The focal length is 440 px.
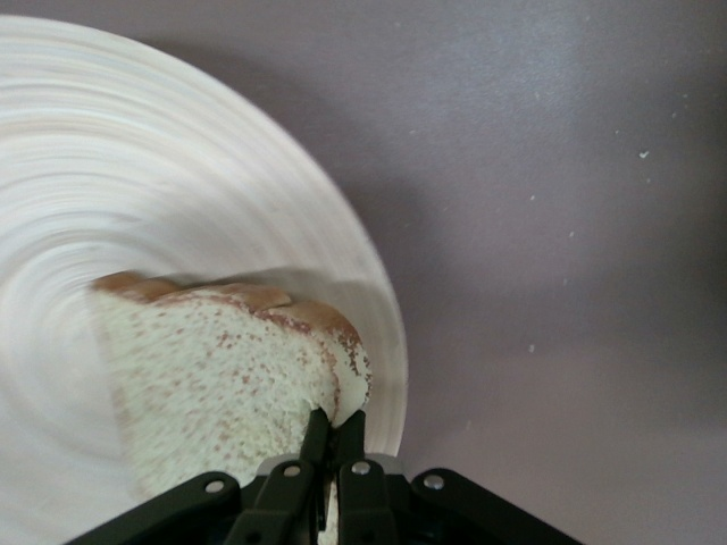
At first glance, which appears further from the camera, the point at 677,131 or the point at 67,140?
the point at 677,131

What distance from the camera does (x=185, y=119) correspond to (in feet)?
0.580

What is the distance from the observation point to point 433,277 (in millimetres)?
221

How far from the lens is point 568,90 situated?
0.197 m

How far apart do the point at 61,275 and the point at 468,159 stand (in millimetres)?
192

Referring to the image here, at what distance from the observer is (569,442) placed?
24.3cm

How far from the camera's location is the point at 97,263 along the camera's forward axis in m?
0.193

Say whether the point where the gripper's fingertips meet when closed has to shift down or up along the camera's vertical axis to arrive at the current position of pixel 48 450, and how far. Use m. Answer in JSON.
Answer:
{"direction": "down", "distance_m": 0.028}

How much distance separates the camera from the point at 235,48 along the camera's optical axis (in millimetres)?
196

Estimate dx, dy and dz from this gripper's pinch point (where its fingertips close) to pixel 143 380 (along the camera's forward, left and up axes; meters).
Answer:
(0.017, 0.082, 0.015)

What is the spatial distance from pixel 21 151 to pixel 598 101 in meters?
0.247

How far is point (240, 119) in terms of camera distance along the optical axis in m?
0.182

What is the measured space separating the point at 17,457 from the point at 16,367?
49mm

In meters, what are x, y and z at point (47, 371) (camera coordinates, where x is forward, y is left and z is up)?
(0.208, 0.152, -0.047)

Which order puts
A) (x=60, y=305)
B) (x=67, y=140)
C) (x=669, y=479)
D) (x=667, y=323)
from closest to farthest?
(x=67, y=140) → (x=60, y=305) → (x=667, y=323) → (x=669, y=479)

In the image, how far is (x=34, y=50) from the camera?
16.1 centimetres

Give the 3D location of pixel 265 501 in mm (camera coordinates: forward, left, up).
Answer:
(103, 24, -53)

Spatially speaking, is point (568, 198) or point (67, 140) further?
point (568, 198)

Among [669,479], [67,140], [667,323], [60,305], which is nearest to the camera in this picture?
[67,140]

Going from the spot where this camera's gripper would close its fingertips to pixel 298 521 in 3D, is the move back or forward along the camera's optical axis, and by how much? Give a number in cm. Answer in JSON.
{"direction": "back", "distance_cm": 6.7}

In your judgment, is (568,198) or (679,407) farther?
(679,407)

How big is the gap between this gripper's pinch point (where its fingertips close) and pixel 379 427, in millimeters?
40

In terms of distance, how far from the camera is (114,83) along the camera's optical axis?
16.7 centimetres

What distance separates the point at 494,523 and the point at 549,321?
5.92 inches

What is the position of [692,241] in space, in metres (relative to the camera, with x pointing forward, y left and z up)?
(0.212, -0.159, 0.016)

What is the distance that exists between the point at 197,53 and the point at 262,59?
3.0 cm

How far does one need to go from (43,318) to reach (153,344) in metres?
0.068
